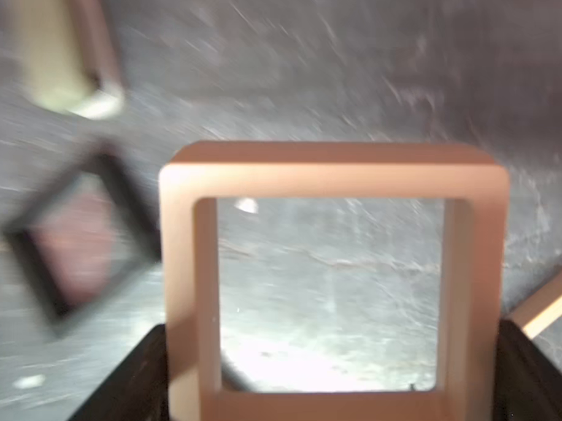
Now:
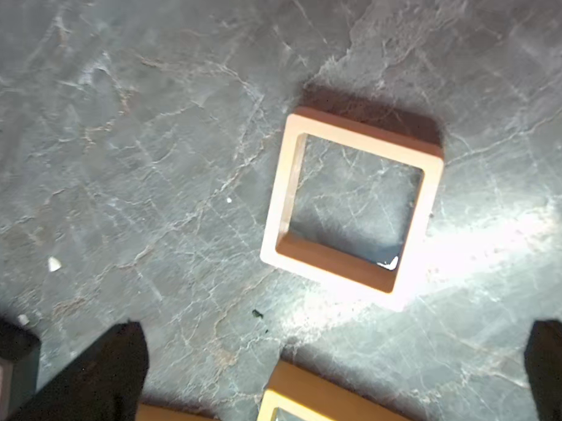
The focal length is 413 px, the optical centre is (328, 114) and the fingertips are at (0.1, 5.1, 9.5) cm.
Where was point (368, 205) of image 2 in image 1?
out of view
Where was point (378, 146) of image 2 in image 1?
out of view
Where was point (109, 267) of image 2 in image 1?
[302, 249]
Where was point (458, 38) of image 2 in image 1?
out of view
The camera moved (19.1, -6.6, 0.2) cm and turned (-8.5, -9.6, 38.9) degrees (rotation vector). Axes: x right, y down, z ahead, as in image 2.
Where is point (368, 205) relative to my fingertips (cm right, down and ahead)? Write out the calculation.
Match in image 1: out of view, so can't triangulate
Estimated depth: about 20.2 cm
Right of the camera: about 2.0 cm
Down from the camera: about 4.2 cm
From the fingertips = (right, down, depth) - fingertips = (2.0, 4.2, 20.2) - (0.1, 5.1, 9.5) = (1.9, -0.9, 10.7) cm
Between the fingers? no
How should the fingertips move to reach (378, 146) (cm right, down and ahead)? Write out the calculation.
Match in image 1: out of view, so can't triangulate
Estimated depth: about 17.4 cm
Right of the camera = (x - centre x) * depth / focal length = (378 - 328) * 17.4 / 413 = 2.1 cm
Down from the camera = (y - centre y) * depth / focal length = (146 - 114) * 17.4 / 413 = 1.3 cm
From the fingertips = (right, down, depth) - fingertips = (2.1, 1.3, 17.4) - (0.1, 5.1, 9.5) = (2.0, -3.8, 7.9) cm
Between the fingers? no
